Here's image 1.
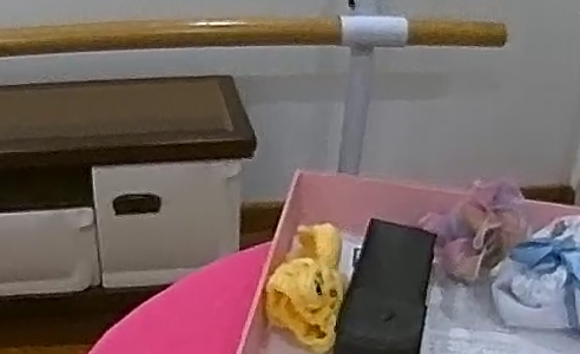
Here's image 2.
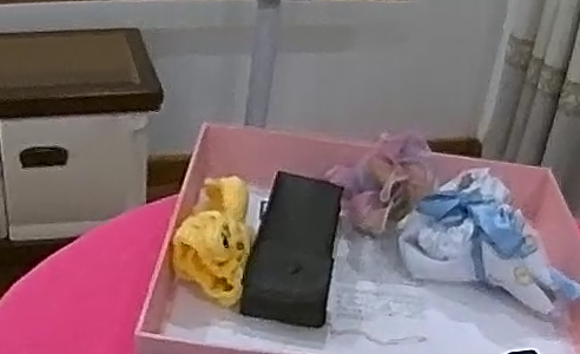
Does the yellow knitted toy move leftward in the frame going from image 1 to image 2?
Yes.
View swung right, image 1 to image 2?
Yes.
